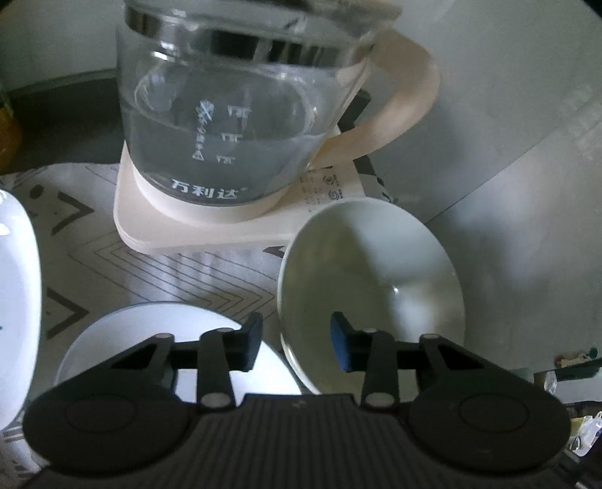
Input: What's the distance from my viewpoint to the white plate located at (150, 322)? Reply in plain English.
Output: The camera is 155mm from the white plate located at (150, 322).
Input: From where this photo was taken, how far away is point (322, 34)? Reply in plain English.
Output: 84mm or so.
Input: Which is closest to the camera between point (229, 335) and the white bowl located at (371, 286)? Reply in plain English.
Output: Point (229, 335) is closer to the camera.
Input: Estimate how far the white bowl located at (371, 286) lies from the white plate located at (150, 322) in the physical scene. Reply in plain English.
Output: About 167mm apart.
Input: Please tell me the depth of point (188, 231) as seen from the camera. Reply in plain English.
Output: Roughly 188mm.
